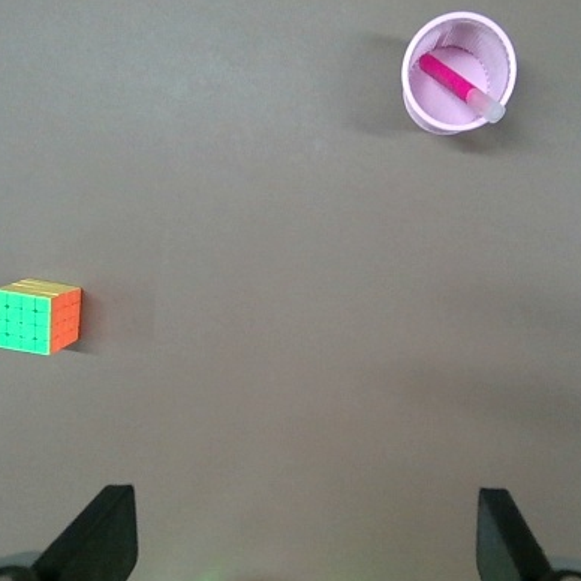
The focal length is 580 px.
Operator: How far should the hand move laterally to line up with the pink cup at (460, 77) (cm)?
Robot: Right by 10.8 centimetres.
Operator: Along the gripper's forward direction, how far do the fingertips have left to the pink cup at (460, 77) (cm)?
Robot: 34.9 centimetres.
